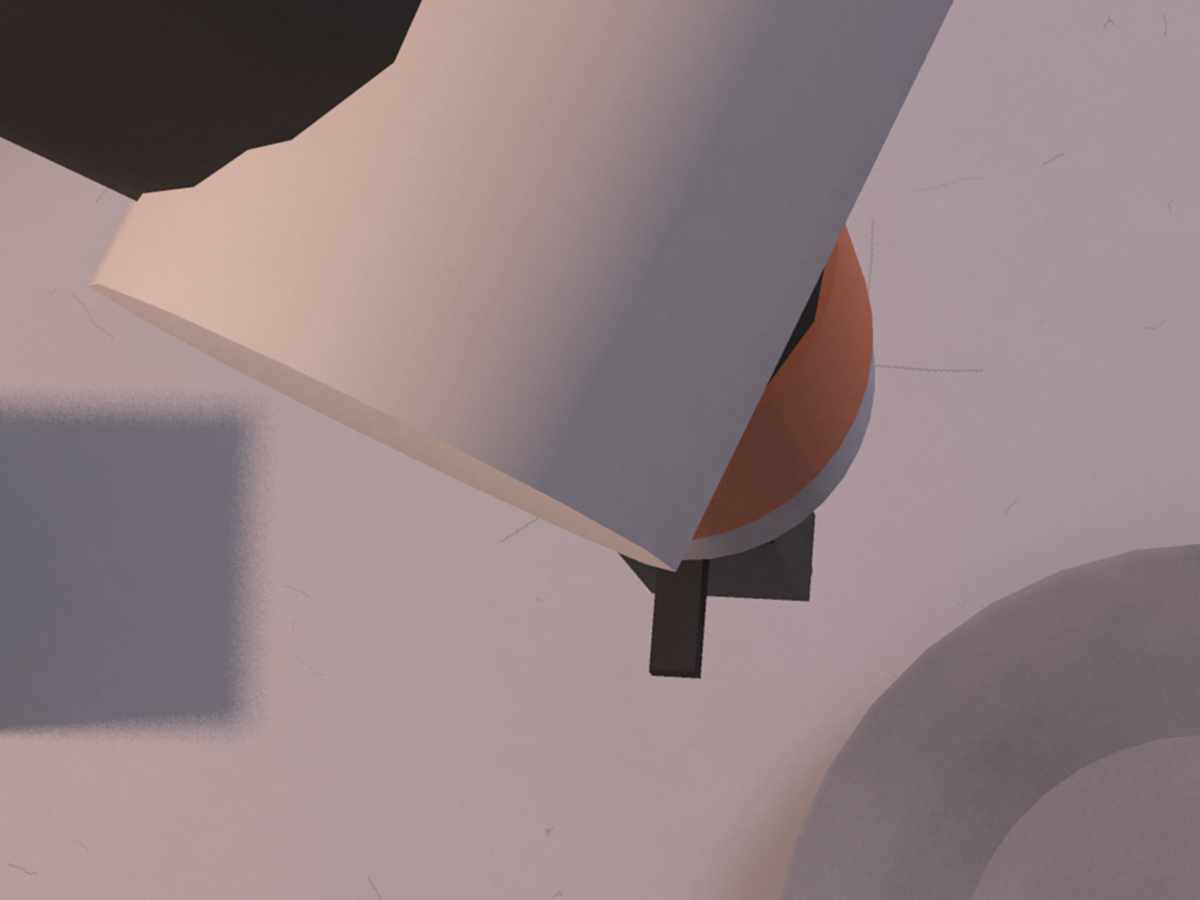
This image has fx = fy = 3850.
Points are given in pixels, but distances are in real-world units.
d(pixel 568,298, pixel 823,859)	488mm.
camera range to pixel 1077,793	986mm.
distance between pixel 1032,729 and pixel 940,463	73mm.
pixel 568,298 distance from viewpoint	501mm.
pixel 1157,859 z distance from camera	985mm.
